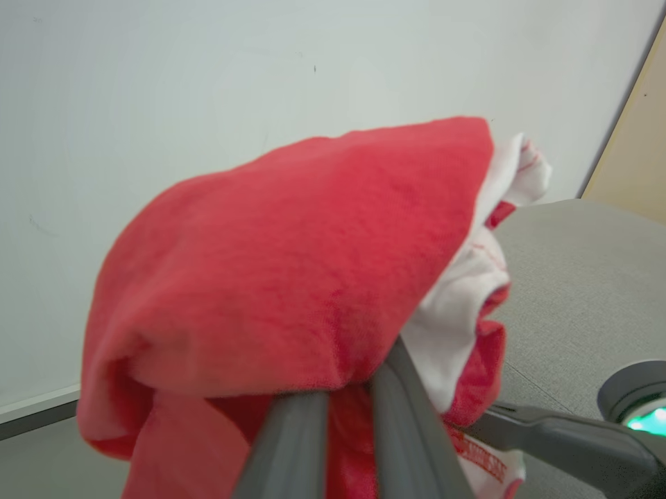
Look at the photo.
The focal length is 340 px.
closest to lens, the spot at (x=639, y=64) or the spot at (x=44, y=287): The spot at (x=44, y=287)
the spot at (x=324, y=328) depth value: 3 inches
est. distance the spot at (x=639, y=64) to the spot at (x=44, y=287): 78 inches
